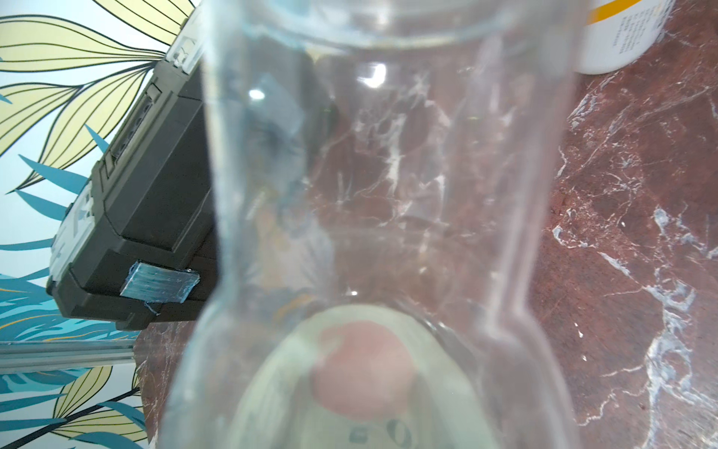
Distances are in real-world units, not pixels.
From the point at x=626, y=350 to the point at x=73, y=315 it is 52.4 cm.
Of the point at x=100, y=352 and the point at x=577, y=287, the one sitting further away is the point at x=100, y=352.
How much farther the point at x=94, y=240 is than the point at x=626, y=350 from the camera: 10.1 cm.
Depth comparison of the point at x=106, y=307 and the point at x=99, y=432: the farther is the point at x=99, y=432.
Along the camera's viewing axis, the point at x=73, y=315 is 28.4 cm out.
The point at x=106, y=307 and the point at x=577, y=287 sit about 48.4 cm from each other.
